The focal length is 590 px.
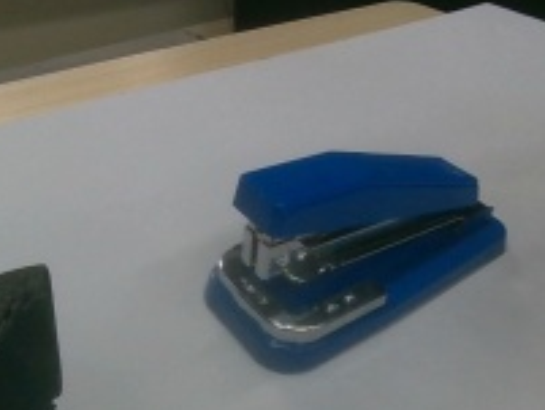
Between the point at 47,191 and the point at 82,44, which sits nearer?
the point at 47,191

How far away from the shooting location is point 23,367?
7.5cm

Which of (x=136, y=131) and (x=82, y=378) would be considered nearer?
(x=82, y=378)

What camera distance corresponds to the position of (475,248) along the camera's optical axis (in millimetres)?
253

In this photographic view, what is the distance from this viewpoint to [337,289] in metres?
0.214

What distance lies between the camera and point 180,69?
469 millimetres

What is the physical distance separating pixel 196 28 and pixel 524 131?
1.526m

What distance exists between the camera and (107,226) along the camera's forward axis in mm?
260

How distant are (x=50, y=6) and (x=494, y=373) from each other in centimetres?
148.8

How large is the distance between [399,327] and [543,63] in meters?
0.330

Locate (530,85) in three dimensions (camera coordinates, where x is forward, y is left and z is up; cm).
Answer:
(42.9, -18.2, 8.4)

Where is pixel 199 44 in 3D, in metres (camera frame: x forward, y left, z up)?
(0.509, 0.063, 0.134)

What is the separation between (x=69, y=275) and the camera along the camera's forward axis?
0.764 ft

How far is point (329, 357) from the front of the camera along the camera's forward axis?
20.5 cm

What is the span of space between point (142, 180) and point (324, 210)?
0.427 feet

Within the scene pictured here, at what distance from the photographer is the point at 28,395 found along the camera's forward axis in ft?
0.249

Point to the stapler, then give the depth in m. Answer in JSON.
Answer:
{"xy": [361, 253], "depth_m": 0.219}
